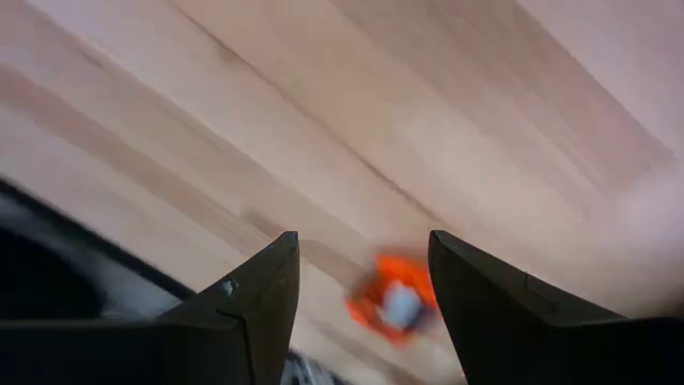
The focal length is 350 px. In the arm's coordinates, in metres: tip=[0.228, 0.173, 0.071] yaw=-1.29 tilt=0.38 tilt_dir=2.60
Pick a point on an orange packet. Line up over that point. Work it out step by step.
Orange packet: pixel (394, 303)
Going straight down, the gripper lands at: (406, 141)
Gap right in the image ~ 0.006 m (measured parallel to the ground, though from here the point appears left of the landing spot)
Gap up in the image ~ -0.090 m
Image right, in the arm's axes = (cos(yaw), sin(yaw)) = (cos(-1.29), sin(-1.29)) = (0.277, -0.961)
Image up, in the arm's axes = (-sin(yaw), cos(yaw)) = (0.961, 0.277)
Move = gap right * image right + gap up * image up = 0.006 * (0.277, -0.961) + (-0.090) * (0.961, 0.277) = (-0.085, -0.031) m
New position = tip + move = (0.228, 0.173) + (-0.085, -0.031) = (0.143, 0.142) m
Length of the move = sqrt((-0.085)**2 + (-0.031)**2) = 0.090 m
Already lined up (within 0.02 m)? 0.090 >= 0.02, so no
